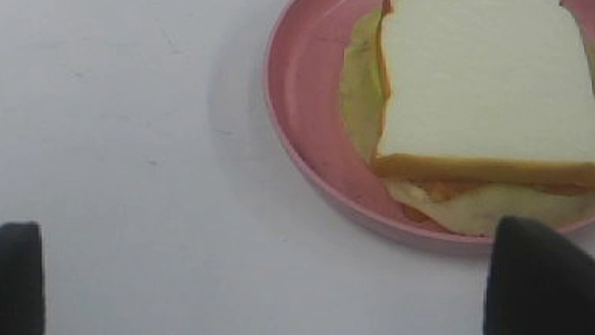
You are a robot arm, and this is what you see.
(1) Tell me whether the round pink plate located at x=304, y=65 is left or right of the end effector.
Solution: Right.
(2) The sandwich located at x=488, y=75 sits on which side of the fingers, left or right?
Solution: Right.
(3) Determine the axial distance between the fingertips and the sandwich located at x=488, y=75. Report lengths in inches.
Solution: ~9.9 in.
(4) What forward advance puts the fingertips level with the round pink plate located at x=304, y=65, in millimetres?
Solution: ~321 mm.
